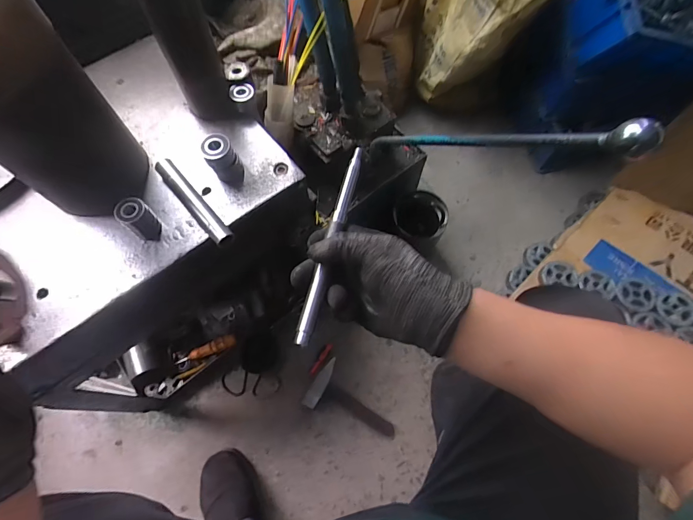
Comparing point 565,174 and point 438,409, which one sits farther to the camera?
point 565,174

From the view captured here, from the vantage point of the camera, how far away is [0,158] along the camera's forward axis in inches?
15.14

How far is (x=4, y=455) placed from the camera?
0.242 meters

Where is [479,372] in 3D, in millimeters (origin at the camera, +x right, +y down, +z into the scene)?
(111, 94, 312)

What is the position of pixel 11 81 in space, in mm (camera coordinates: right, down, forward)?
(-275, -146, 307)

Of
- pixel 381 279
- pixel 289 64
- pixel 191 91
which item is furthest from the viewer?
pixel 289 64

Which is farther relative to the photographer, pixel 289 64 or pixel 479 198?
pixel 479 198

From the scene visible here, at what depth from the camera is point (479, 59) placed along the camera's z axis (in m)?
0.838

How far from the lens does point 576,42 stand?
2.601 feet

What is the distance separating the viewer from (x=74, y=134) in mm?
407

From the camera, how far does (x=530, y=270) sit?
0.900 metres

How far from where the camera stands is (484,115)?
3.796ft

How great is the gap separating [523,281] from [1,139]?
0.931 metres

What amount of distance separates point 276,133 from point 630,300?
83.3 centimetres

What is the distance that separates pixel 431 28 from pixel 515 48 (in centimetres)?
22.5

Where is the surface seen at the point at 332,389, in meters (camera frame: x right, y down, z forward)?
(-0.031, 0.282, 0.811)

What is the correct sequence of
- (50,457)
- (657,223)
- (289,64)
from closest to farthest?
1. (289,64)
2. (50,457)
3. (657,223)

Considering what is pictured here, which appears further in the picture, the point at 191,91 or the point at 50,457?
the point at 50,457

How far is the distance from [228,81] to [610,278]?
90.6 cm

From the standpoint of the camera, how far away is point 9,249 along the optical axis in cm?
47.7

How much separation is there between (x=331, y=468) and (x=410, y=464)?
0.538 ft

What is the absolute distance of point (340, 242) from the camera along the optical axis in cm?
32.0

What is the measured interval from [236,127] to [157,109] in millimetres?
126
